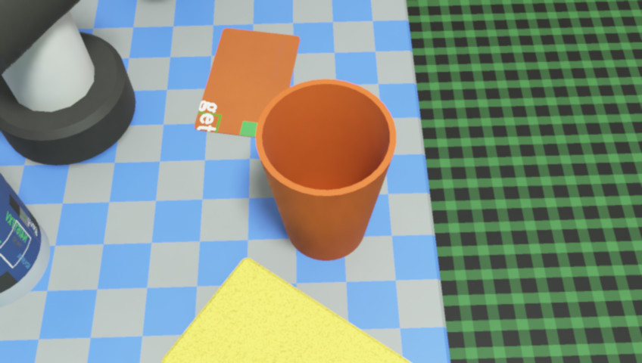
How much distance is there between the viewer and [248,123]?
1.478ft

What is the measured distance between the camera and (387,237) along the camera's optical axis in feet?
1.346

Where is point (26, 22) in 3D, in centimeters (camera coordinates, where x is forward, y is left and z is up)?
(34.3, 14.1, 7.6)

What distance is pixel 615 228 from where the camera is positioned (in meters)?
1.127

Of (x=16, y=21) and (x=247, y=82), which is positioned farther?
(x=247, y=82)

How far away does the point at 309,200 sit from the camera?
32.6 cm

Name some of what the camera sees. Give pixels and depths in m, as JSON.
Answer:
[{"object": "cup", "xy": [325, 156], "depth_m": 0.395}]

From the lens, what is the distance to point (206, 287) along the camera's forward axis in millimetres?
396

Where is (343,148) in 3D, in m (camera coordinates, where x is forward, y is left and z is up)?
(0.387, -0.012, 0.018)

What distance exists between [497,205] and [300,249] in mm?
805

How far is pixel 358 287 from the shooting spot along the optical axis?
0.395 meters

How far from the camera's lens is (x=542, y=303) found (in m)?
1.065

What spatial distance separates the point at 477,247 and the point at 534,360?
18.8 centimetres

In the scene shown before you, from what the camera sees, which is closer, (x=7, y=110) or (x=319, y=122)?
(x=319, y=122)

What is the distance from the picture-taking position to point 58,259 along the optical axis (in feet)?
1.328

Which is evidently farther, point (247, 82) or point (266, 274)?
point (247, 82)

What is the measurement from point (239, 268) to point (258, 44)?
7.20 inches

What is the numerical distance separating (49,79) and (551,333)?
33.71 inches
